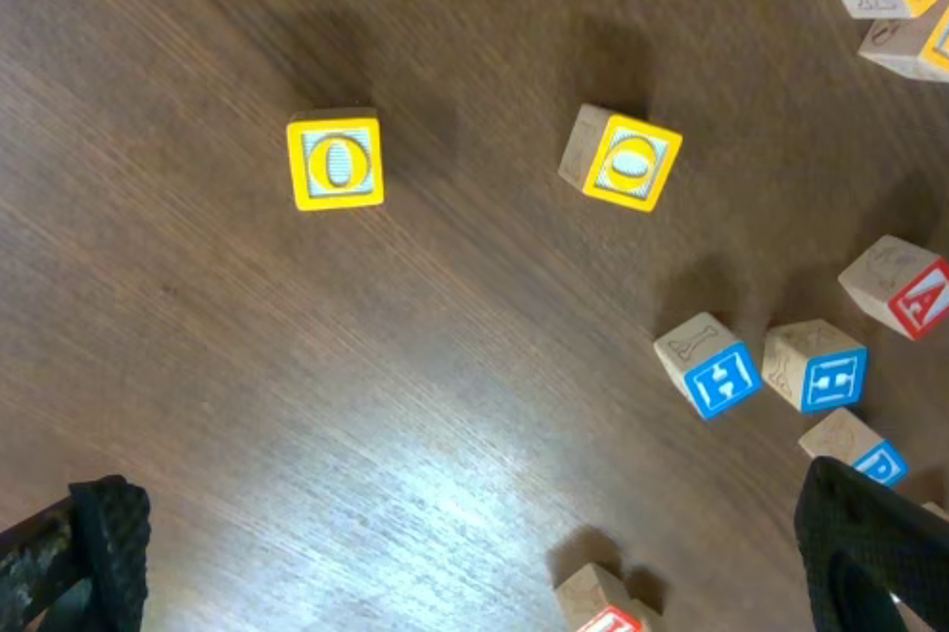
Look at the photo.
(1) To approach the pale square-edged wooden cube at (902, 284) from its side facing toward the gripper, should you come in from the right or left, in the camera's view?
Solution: left
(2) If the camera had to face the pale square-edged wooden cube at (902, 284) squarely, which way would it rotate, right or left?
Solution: right
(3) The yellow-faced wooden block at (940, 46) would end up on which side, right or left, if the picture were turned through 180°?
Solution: left
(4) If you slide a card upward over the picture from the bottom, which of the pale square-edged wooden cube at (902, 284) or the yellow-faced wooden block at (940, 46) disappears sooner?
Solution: the pale square-edged wooden cube
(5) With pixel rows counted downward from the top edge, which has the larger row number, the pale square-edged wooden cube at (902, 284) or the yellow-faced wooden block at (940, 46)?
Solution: the pale square-edged wooden cube
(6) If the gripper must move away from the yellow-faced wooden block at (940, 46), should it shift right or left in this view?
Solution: left
